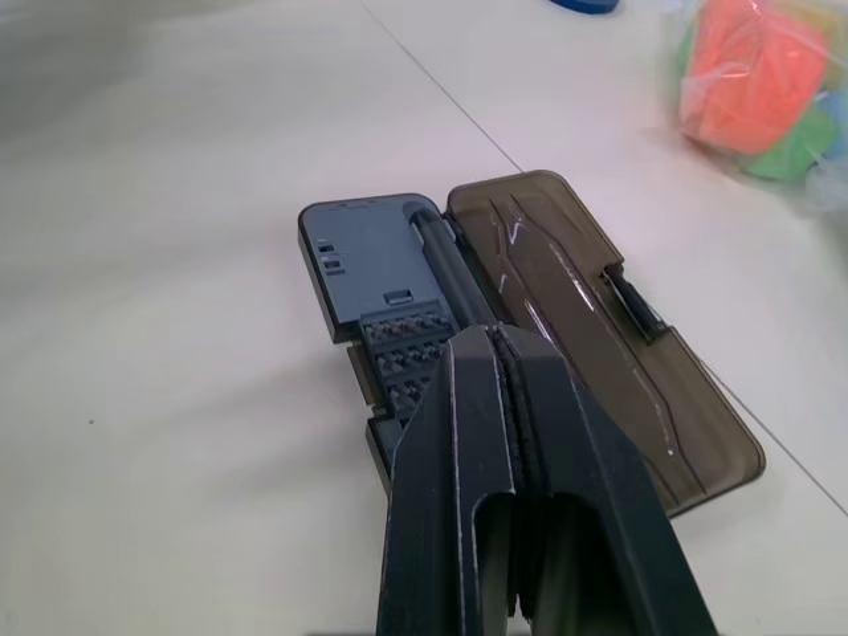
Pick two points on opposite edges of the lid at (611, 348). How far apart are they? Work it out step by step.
Physical span ≈ 18.9 cm
Edges: (485, 181), (720, 492)
Apparent span = √((720 − 485)² + (492 − 181)²) = 390 px
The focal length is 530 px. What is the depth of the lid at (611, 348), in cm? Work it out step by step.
Distance = focal length × physical span / apparent span = 530 × 18.9 / 390 = 25.7 cm
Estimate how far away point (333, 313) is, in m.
0.221
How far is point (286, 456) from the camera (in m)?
0.212
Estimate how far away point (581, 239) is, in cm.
27.7
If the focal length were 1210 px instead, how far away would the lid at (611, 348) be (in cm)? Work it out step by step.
Distance = focal length × physical span / apparent span = 1210 × 18.9 / 390 = 58.6 cm
